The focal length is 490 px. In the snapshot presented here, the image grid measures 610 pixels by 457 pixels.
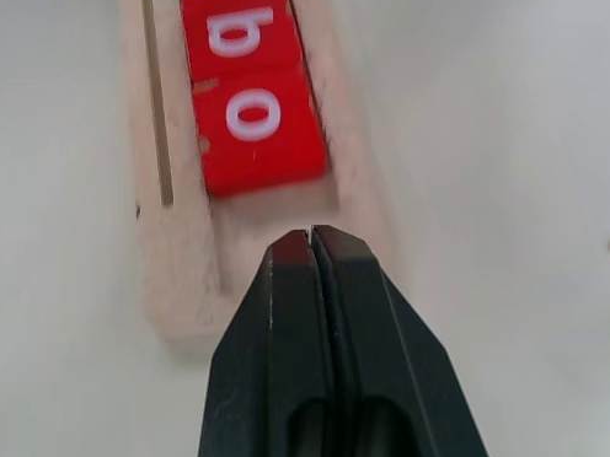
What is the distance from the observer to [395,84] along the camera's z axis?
0.447 feet

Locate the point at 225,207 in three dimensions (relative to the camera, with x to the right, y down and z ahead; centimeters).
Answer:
(-2.0, -0.6, 12.3)

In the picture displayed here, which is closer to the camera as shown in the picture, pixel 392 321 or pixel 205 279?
pixel 392 321

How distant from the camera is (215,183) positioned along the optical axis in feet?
0.398

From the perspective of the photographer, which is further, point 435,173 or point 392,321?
point 435,173

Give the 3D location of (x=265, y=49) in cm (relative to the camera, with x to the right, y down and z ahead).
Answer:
(-1.1, -5.0, 13.2)

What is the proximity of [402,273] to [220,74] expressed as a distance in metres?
0.072

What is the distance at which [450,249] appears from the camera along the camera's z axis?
0.410 ft

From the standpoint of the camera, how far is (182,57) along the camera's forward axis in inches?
5.34

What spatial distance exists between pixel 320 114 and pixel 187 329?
0.065m

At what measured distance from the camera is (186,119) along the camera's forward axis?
0.129 meters

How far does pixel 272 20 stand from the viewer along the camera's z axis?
13.6 centimetres

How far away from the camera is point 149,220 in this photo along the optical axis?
0.121m

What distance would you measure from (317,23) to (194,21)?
36 millimetres

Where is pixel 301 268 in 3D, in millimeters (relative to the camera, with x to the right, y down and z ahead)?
(-1, 6, 75)

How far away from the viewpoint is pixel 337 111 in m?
0.132

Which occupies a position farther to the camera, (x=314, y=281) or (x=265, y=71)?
(x=265, y=71)

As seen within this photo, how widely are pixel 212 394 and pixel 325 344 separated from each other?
1.6cm

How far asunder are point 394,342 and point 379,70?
0.313 feet

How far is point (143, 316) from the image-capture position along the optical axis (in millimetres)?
117

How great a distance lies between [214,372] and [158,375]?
54mm
